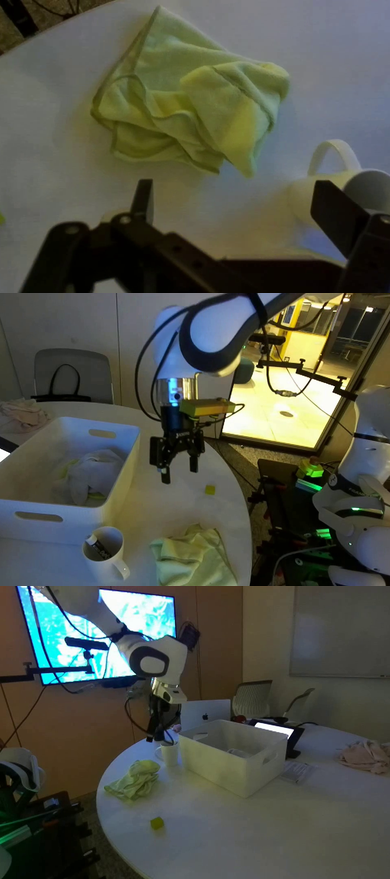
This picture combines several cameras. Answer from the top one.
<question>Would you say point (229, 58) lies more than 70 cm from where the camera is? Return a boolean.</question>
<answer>False</answer>
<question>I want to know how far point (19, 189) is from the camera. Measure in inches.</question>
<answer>Around 12.9 in.</answer>
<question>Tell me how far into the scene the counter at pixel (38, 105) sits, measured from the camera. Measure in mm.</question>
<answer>About 336 mm from the camera.</answer>
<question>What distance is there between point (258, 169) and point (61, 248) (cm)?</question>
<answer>Straight line: 32.5 cm.</answer>
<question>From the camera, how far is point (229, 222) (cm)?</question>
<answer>It's roughly 38.0 cm from the lens.</answer>
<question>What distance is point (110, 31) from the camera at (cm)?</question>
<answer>Depth: 35.9 cm.</answer>
